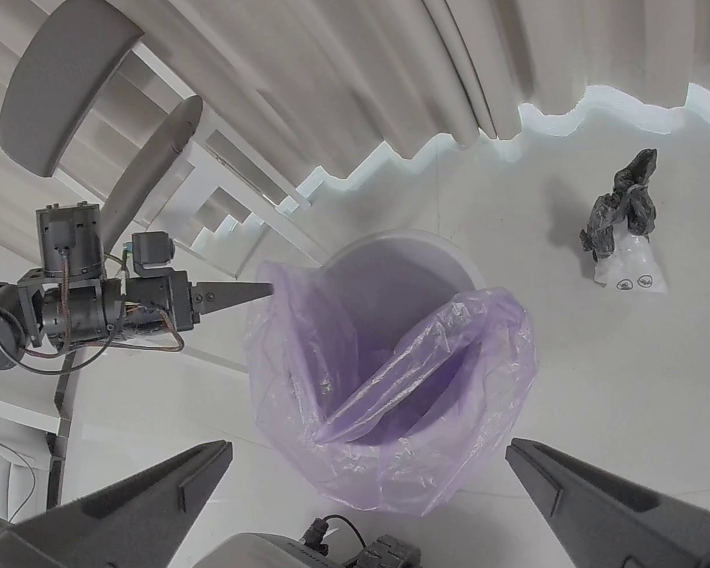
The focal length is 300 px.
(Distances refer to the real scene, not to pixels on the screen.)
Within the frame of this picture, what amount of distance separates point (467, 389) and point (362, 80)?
58.0 cm

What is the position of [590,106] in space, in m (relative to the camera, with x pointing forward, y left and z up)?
(0.502, -0.524, 0.407)

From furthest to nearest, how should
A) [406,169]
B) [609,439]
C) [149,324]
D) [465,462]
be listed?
[406,169], [609,439], [149,324], [465,462]

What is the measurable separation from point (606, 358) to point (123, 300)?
56.6cm

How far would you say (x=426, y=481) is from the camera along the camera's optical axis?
0.619ft

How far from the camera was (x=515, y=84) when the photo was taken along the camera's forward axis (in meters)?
0.506

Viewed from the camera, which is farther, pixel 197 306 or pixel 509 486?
pixel 509 486

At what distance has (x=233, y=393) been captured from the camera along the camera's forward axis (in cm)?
71.3

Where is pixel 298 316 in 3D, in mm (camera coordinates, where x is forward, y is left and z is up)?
(279, 54, -30)

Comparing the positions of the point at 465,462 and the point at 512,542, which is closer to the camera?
the point at 465,462

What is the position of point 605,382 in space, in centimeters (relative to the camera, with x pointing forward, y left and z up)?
(31.9, -34.3, -13.2)

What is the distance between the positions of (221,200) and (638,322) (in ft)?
3.634

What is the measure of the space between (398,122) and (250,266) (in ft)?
1.952

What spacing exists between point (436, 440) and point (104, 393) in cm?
186.4

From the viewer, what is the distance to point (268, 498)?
52.5 centimetres

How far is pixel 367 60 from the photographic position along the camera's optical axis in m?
0.503

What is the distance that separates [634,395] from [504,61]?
575mm

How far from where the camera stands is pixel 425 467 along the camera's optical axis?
0.196 m

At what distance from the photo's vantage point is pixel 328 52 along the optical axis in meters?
0.513

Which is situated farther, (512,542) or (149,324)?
(512,542)

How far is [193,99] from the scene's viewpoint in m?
0.473

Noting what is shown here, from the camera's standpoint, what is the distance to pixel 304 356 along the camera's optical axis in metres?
0.265

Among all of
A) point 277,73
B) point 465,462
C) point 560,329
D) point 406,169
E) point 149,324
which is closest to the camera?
point 465,462
